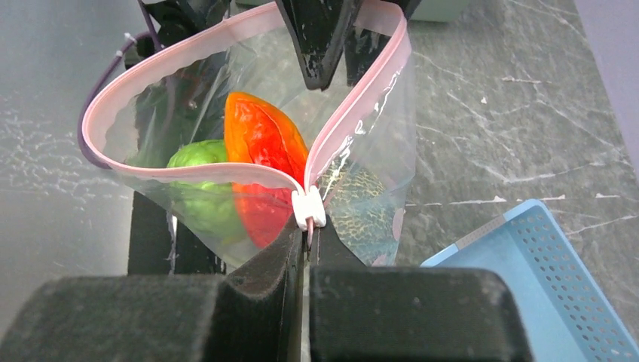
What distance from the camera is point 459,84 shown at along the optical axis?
57.4cm

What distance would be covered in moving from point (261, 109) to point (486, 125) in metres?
0.480

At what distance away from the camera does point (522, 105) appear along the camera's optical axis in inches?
22.94

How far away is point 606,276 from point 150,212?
0.688 metres

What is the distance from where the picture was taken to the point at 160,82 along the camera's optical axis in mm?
192

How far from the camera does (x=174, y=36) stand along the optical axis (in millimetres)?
396

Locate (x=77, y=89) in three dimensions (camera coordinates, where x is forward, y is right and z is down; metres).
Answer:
(0.461, -0.354, -0.128)

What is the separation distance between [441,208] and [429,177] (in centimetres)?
5.1

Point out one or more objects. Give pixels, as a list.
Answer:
- pink zipper (188, 49)

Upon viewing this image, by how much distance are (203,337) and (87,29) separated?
626 mm

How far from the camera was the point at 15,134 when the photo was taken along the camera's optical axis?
0.430m

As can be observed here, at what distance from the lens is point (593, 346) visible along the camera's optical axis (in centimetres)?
44.8

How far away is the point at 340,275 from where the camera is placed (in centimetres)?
3.4

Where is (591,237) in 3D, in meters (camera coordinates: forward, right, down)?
(0.527, 0.433, 0.095)

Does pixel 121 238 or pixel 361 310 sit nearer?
pixel 361 310

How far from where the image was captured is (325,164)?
0.456ft

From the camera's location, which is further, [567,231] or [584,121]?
[584,121]

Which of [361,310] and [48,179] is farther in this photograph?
[48,179]
